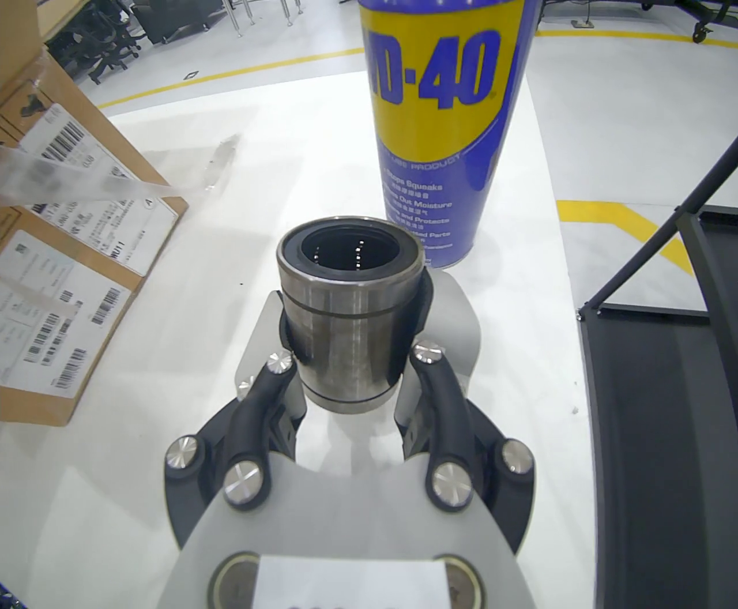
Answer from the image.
[request] Need the cylinder at x=349, y=275's length. I need it in cm. No need to be exact. Write numbers in words.
[reply] eight centimetres
[request] the cylinder at x=349, y=275, width
I need it in cm. No need to be exact. Write numbers in words.
[reply] five centimetres
[request] I want to know how far the cylinder at x=349, y=275 is from the camera. I need it in cm. No need to be exact. Write numbers in words.
[reply] nine centimetres
